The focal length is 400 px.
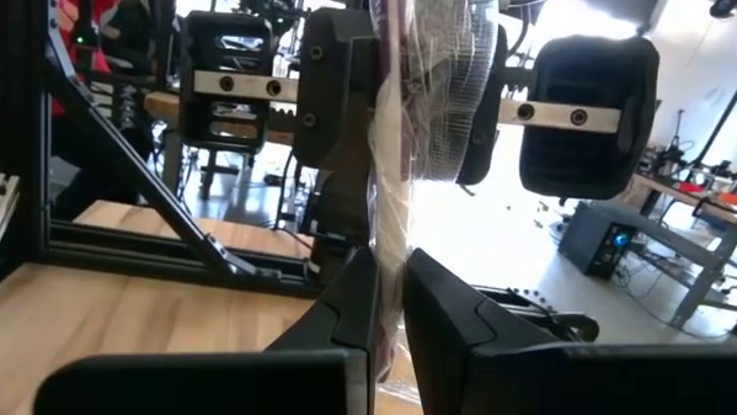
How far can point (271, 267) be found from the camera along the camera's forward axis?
21.43 inches

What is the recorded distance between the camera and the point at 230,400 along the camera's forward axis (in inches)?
1.38

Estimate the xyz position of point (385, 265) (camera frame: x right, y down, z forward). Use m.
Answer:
(0.004, 0.014, 0.099)

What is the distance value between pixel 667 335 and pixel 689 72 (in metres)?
2.639

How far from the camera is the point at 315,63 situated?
15.0 centimetres

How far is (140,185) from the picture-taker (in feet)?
1.451

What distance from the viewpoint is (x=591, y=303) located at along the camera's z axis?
265.1 centimetres

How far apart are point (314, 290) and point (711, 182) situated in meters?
3.741

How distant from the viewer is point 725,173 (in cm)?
317.3

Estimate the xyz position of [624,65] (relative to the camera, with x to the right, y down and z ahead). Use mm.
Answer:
(100, -56, 158)

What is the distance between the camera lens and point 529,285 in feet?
8.680

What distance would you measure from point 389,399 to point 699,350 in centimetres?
42.2

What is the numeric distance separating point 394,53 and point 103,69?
167.3cm

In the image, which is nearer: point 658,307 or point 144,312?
point 144,312

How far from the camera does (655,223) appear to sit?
115.67 inches

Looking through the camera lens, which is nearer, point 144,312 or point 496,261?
point 144,312

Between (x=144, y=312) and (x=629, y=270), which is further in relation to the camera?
(x=629, y=270)
